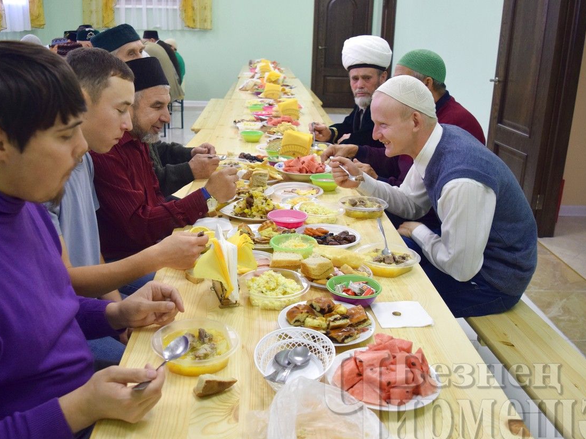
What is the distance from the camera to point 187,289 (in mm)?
1664

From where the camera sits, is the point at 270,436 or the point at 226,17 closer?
the point at 270,436

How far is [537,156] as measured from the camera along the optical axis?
4.31 m

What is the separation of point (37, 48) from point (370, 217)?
1602mm

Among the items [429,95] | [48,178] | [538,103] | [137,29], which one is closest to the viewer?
[48,178]

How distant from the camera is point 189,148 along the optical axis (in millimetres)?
3303

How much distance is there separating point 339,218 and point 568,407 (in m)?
1.07

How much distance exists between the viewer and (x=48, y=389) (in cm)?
113

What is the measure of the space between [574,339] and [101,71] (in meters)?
2.79

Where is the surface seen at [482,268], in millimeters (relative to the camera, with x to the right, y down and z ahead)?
(733, 189, 2181)

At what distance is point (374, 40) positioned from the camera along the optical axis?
3.71m

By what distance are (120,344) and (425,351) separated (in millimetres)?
998

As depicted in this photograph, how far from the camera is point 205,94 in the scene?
11035 millimetres

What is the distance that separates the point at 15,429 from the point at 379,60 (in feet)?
10.8

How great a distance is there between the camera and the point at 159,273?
5.77 feet

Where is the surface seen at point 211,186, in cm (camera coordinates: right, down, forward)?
(-35, -14, 236)

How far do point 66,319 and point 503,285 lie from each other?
1.64 m

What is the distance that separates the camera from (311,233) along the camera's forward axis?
2074 millimetres

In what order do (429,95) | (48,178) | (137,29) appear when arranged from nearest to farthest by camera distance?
(48,178) < (429,95) < (137,29)

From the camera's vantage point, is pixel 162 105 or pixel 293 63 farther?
pixel 293 63

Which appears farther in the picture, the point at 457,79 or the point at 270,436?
the point at 457,79

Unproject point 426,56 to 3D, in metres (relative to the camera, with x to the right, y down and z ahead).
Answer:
(0.74, -0.91, 3.08)

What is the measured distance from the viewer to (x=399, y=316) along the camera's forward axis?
5.06 ft
